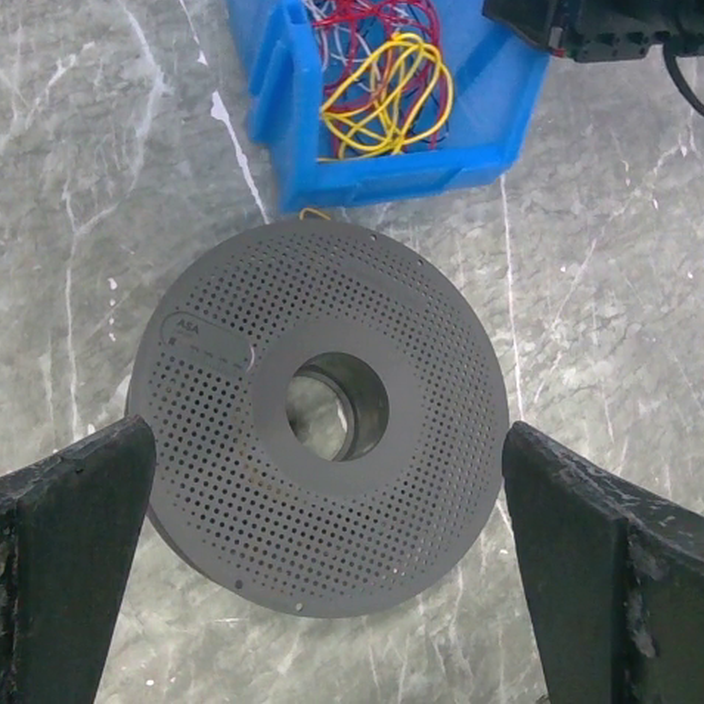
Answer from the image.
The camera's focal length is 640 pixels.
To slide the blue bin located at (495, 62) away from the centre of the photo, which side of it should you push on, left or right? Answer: Left
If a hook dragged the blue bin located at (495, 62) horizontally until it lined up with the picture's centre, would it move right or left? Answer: Left
